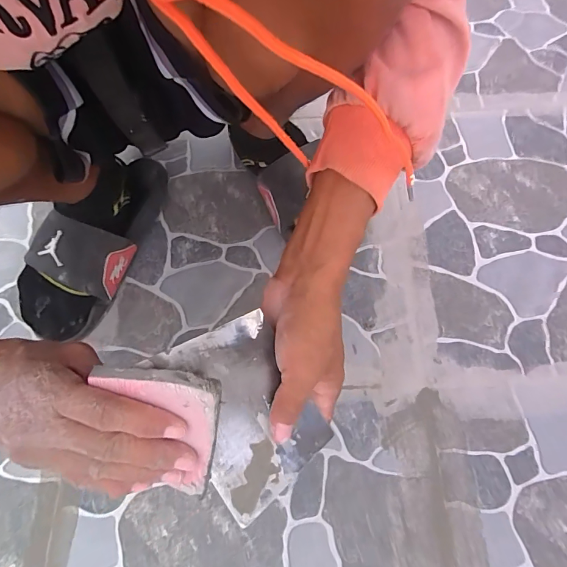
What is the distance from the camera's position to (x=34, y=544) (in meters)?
0.384

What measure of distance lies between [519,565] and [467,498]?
6.7 centimetres

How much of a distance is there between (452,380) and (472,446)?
0.069 metres

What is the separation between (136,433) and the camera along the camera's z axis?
23.2 cm

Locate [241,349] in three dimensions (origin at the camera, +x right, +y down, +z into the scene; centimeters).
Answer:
(-3.0, 4.6, 27.0)

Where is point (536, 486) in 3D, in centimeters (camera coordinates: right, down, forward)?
(25.6, 20.6, 39.0)

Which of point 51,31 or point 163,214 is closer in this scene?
point 51,31

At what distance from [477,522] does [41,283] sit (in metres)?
0.526

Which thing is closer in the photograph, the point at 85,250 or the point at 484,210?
the point at 85,250

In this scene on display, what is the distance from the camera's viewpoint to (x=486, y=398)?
1.381 feet

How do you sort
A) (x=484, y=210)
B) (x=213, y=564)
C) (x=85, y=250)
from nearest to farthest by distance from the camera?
1. (x=213, y=564)
2. (x=85, y=250)
3. (x=484, y=210)

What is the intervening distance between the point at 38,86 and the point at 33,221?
334mm

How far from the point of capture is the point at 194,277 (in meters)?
0.490

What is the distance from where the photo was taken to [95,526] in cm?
39.0

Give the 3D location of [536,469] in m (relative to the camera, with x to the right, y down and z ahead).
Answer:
(0.258, 0.190, 0.394)

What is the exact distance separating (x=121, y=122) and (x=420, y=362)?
0.381 meters

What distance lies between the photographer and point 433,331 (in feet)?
1.481

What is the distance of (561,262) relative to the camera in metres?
0.471

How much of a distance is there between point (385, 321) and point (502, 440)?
17.0 cm

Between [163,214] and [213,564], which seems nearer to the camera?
[213,564]

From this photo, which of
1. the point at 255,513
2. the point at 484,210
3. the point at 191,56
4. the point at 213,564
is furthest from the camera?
the point at 484,210

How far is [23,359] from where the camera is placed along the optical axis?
234mm

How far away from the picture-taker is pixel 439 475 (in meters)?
0.397
